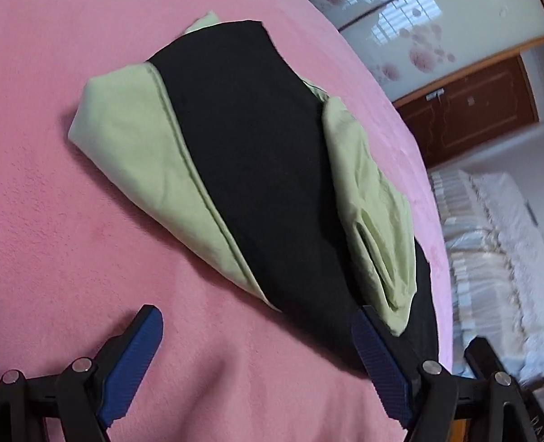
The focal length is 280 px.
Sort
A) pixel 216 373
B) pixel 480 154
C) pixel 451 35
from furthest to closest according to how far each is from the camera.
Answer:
pixel 480 154, pixel 451 35, pixel 216 373

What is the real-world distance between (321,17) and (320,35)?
18.58 inches

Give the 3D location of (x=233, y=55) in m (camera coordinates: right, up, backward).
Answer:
(-0.031, 0.143, -0.207)

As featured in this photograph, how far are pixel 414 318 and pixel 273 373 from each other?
0.284 m

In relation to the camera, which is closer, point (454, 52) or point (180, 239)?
point (180, 239)

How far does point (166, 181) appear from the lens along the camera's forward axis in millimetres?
122

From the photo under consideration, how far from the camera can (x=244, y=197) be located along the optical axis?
16.0cm

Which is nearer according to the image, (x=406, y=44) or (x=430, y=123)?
(x=406, y=44)

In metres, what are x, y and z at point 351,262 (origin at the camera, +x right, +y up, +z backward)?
(0.070, -0.036, -0.234)

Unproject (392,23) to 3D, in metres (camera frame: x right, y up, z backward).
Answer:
(0.874, 1.403, -1.468)

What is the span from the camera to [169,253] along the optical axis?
0.383 ft

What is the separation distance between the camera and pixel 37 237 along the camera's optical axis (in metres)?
0.074

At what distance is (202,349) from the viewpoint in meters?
0.110

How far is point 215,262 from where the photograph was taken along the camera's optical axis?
0.129 meters

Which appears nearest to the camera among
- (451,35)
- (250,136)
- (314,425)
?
(314,425)

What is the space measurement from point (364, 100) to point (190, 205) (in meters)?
0.712

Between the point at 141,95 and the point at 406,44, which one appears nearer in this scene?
the point at 141,95

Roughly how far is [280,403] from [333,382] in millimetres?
57

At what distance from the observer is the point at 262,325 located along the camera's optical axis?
0.463 feet

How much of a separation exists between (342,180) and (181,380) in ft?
0.686

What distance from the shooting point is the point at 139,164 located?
0.113 metres

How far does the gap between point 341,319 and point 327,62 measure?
1.897ft

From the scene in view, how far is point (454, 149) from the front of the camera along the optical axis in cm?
250.9
